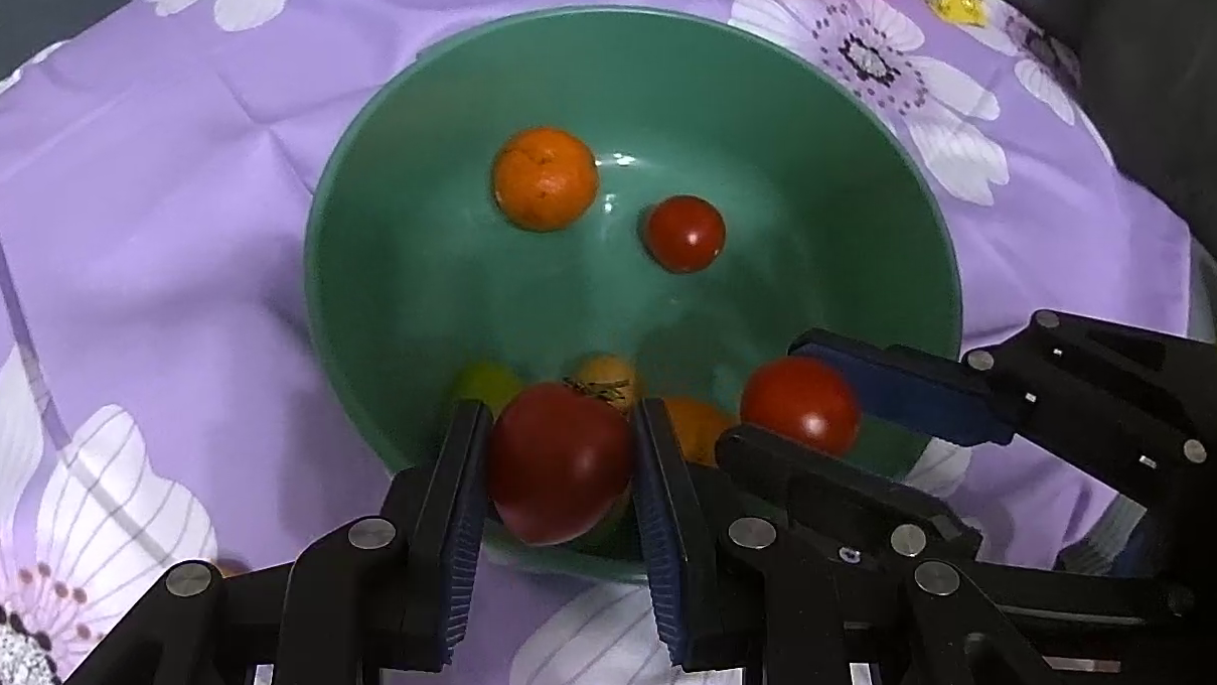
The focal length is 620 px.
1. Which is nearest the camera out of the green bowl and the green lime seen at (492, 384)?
the green lime
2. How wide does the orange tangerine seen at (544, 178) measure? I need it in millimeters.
42mm
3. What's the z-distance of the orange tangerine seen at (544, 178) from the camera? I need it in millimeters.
239mm
